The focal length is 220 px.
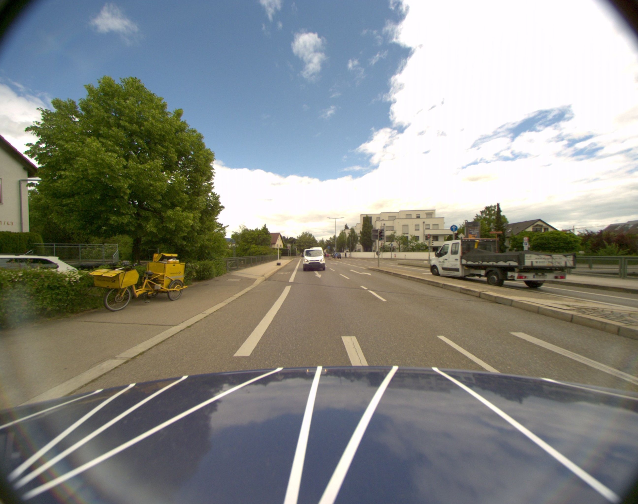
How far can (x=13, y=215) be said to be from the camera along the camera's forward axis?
12.8 m

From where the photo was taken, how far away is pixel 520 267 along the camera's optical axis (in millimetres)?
8300

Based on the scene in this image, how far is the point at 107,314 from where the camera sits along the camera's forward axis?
18.4ft

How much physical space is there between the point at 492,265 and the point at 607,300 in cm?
340

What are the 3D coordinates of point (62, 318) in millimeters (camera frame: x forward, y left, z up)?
(5112, 5872, -1461)

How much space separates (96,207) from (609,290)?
19.5m

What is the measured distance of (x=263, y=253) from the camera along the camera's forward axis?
5678 centimetres

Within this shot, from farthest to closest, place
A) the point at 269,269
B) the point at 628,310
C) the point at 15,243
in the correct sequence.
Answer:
1. the point at 269,269
2. the point at 15,243
3. the point at 628,310

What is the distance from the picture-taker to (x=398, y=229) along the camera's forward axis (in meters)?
56.8

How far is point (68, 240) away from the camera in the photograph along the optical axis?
1756cm

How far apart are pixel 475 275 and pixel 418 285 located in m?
2.65

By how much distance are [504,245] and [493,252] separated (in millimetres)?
1086

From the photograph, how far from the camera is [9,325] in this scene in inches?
165

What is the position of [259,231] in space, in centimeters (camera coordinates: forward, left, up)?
(6231, 1696, 638)

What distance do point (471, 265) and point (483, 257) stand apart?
0.72m

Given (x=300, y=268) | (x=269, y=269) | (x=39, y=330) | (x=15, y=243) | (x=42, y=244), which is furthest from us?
(x=300, y=268)

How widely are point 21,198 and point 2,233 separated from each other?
220 cm

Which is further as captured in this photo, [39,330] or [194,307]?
[194,307]

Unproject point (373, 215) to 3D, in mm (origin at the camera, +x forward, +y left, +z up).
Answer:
(62960, -14803, 10804)

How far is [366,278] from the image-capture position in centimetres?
1408

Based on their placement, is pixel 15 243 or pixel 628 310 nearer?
pixel 628 310

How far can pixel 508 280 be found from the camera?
892 cm
